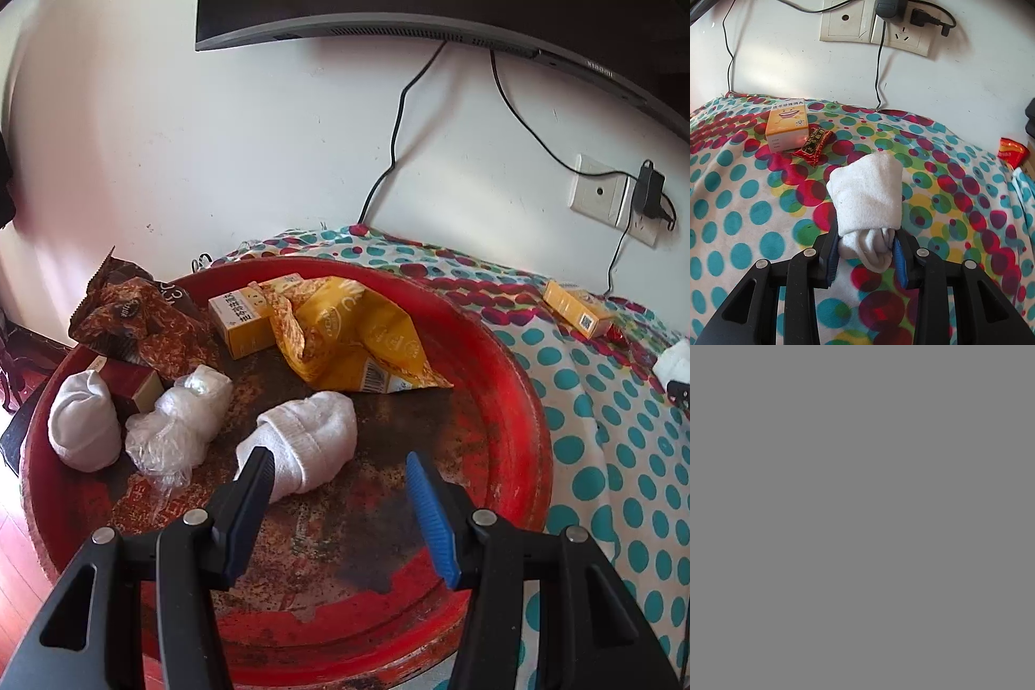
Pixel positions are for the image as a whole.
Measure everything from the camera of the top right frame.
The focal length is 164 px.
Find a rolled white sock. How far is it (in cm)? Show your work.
Location: (866, 196)
Edge pixels: (836, 211), (901, 213)
Size in pixels = sqrt((901 - 836)^2 + (213 - 211)^2) = 65 px
True size: about 4.0 cm
Distance = focal length * true size / size in pixels = 164 * 4.0 / 65 = 10.1 cm
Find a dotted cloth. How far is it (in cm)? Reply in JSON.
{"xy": [733, 212], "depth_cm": 11.7}
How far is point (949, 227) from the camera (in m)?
0.140
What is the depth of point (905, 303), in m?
0.094
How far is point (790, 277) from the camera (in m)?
0.055
